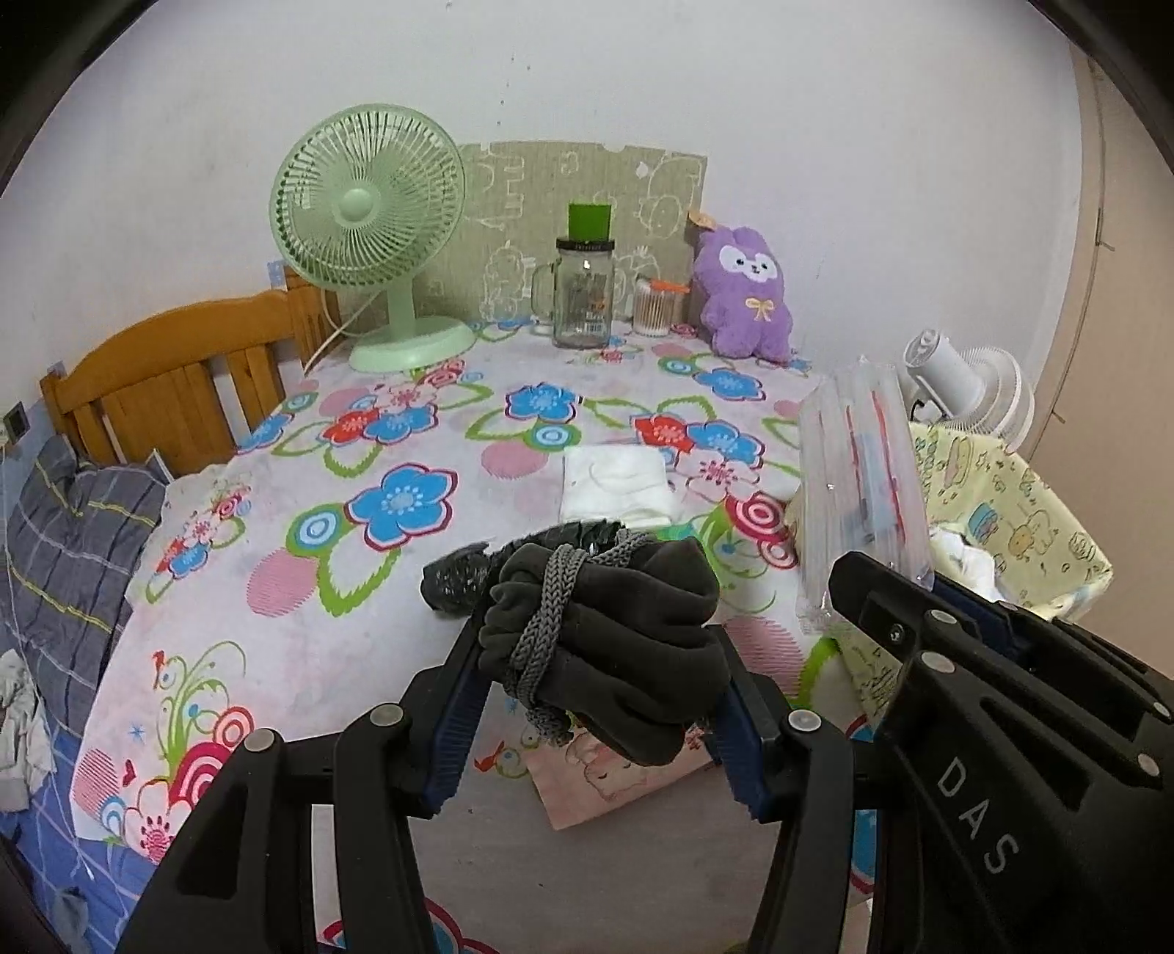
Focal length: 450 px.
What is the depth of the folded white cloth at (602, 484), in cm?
30.4
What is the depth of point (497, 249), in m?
0.570
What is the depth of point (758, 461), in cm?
36.5
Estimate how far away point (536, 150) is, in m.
0.477
